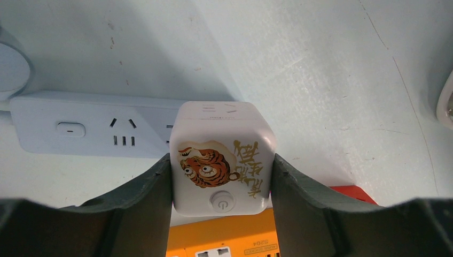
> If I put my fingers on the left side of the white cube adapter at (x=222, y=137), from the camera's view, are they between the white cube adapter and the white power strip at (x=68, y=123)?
yes
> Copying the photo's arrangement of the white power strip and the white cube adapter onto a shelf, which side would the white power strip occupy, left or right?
left
